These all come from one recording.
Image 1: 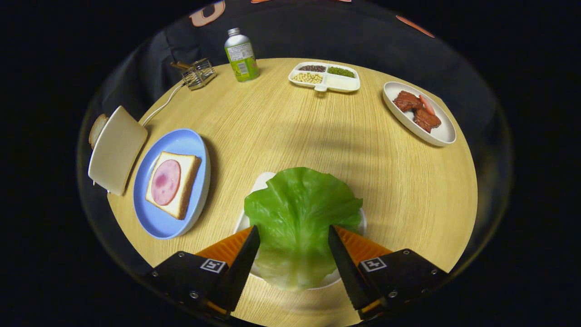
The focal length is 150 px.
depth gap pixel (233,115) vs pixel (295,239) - 13 cm
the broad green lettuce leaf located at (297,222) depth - 13 cm
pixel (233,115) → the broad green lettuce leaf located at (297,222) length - 25 cm
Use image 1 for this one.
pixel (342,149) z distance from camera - 20 cm
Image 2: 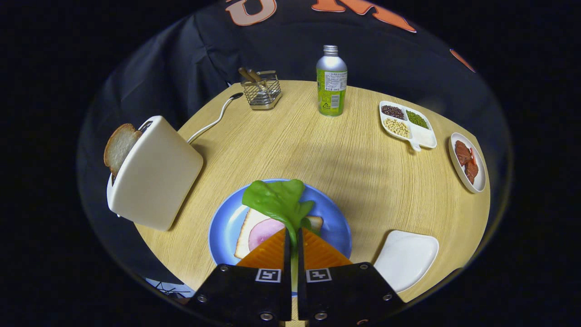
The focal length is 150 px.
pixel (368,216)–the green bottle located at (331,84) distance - 29 cm
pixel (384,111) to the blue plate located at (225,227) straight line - 45 cm
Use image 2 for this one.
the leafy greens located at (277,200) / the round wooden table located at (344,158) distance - 17 cm
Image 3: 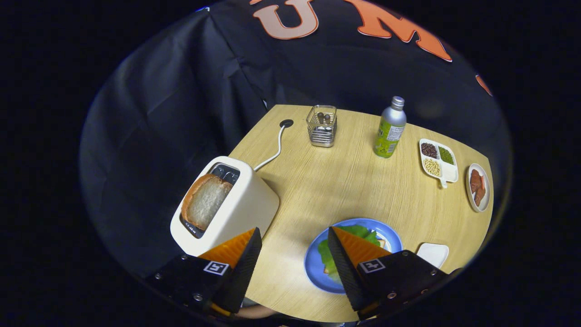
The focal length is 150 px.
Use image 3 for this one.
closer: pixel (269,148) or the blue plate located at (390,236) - The blue plate located at (390,236)
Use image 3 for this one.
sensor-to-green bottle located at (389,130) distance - 29 cm
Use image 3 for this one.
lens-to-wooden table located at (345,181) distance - 36 cm
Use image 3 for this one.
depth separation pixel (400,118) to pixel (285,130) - 29 cm
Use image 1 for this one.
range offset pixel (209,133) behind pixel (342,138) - 3 cm
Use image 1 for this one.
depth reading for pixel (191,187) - 18 cm
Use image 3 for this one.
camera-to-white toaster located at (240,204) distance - 22 cm
